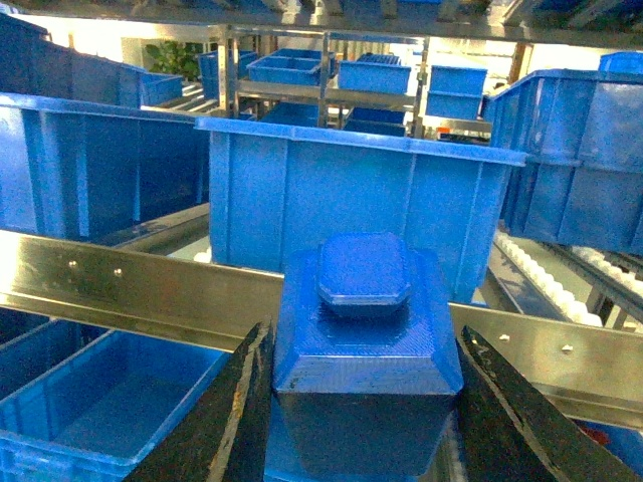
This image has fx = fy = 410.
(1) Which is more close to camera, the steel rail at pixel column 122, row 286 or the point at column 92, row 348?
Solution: The steel rail at pixel column 122, row 286.
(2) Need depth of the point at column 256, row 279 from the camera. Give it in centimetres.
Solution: 41.0 centimetres.
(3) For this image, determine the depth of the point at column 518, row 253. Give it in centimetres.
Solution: 69.3 centimetres.
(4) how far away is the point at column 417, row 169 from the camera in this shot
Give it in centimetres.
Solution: 40.4 centimetres.
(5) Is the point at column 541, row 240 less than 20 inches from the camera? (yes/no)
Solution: No.
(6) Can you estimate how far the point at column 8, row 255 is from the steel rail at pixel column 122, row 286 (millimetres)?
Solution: 135 millimetres.
